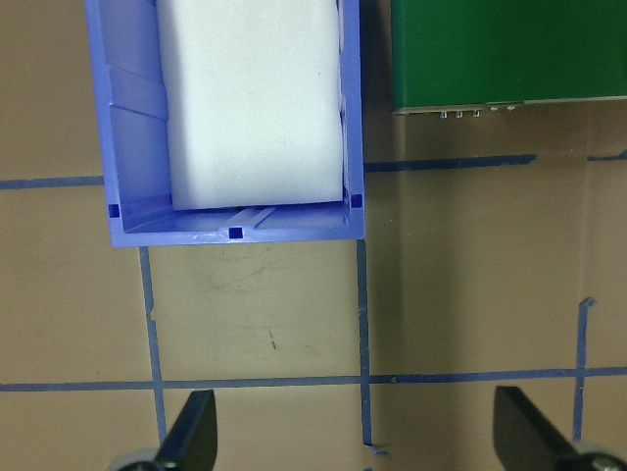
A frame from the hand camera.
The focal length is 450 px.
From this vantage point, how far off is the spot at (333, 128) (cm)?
approx. 43.6 centimeters
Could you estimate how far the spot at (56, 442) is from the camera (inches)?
approx. 21.3 inches
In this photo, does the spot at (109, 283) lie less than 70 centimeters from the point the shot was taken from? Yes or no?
yes
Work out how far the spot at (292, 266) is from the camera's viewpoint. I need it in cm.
approx. 48.9 centimeters
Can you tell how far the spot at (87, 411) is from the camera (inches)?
approx. 21.0 inches
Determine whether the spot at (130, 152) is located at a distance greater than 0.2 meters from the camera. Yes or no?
yes
